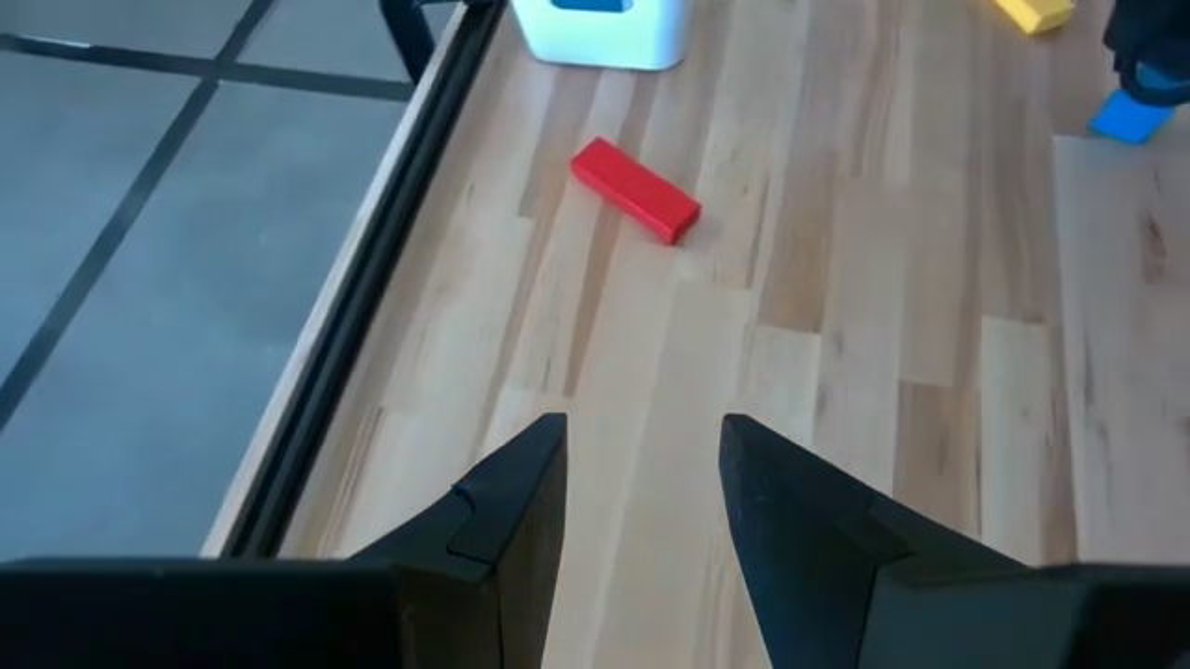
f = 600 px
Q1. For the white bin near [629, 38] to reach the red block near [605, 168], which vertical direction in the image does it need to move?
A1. down

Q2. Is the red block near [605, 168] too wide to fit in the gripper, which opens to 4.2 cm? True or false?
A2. false

